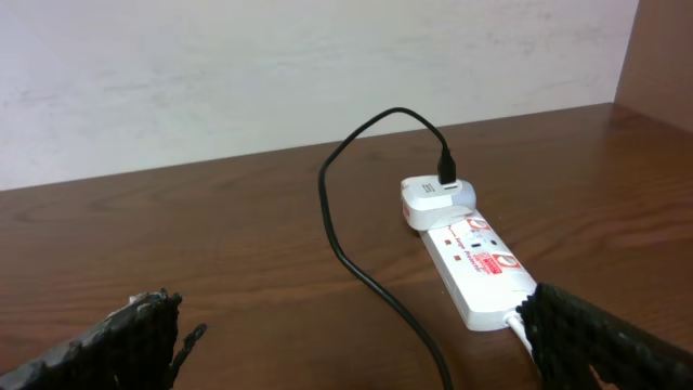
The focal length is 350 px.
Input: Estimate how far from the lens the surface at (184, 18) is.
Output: Around 50.4cm
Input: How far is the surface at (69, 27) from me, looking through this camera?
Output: Around 49.2cm
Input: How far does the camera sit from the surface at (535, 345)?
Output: Around 8.4cm
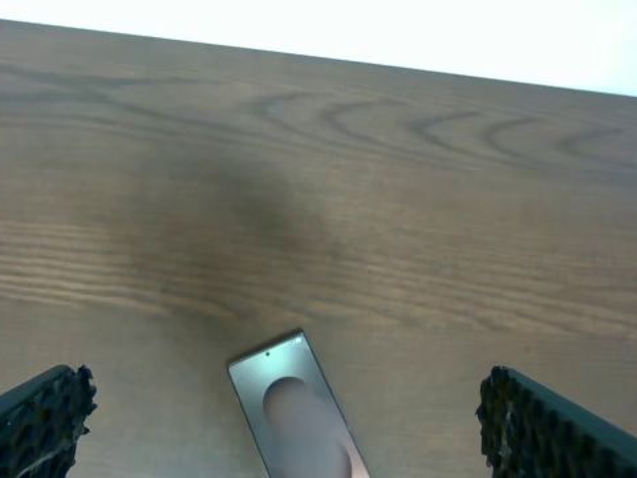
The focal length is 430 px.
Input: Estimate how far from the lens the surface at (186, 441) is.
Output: Around 34.6cm
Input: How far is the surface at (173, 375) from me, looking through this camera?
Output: Around 36.6cm
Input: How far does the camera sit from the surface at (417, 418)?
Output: Around 39.2cm
